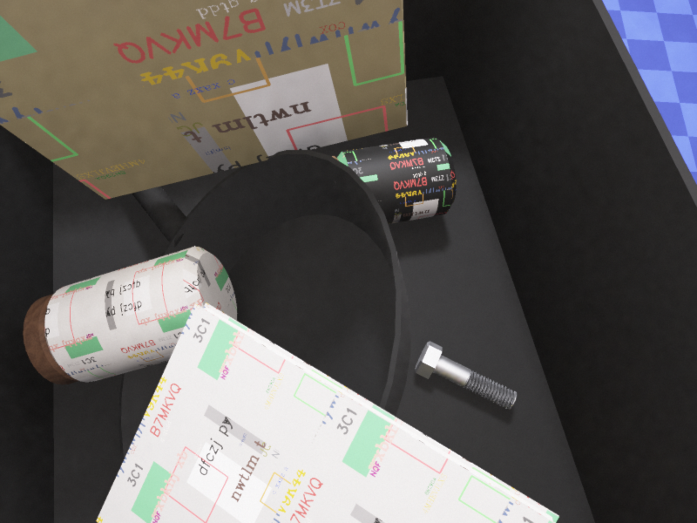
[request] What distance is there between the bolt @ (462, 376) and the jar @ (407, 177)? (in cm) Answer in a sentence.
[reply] That's roughly 16.3 cm.
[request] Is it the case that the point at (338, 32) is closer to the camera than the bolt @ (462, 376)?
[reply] yep
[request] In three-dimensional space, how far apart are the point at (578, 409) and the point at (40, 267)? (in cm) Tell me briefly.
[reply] Somewhere around 43.5 cm.
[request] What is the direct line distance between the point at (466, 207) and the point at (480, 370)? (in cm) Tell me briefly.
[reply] About 15.1 cm apart.
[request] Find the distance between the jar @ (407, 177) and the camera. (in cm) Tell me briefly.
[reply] 41.8 cm, roughly.
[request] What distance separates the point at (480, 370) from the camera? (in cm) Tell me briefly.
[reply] Maybe 42.9 cm.
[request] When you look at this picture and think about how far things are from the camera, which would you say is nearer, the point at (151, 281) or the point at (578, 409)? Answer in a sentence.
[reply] The closer one is the point at (151, 281).
